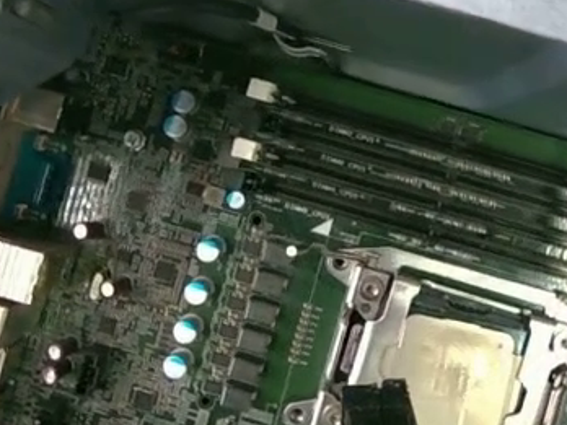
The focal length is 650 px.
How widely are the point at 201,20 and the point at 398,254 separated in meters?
0.102

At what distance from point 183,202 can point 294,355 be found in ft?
0.217

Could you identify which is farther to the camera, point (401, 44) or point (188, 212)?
point (188, 212)

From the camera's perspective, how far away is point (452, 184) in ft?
0.726

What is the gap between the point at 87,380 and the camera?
0.228m

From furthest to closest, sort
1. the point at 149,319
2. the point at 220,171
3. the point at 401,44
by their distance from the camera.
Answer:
the point at 149,319 > the point at 220,171 > the point at 401,44

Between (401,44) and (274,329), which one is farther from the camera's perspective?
(274,329)

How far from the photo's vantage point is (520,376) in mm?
218

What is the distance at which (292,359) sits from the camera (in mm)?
232

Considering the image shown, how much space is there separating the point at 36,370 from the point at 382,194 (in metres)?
0.136

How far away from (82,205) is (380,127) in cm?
10.8

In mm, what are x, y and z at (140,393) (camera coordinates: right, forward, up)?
(-49, 236, -63)

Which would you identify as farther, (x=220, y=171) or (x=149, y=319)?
(x=149, y=319)

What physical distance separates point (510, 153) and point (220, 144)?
0.101m

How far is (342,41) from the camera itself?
0.186 metres

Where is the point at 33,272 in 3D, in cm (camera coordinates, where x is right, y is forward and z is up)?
(-7.7, 20.8, -1.8)

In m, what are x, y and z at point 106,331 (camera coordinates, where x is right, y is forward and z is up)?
(-0.061, 0.236, -0.041)

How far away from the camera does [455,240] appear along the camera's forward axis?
22.3 cm

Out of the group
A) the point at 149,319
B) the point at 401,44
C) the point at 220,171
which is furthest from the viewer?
the point at 149,319

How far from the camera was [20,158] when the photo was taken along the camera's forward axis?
0.223m

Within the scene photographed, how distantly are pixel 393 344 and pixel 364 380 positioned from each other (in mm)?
15

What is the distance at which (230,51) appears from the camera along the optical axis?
227 mm

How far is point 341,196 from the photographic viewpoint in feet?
0.741
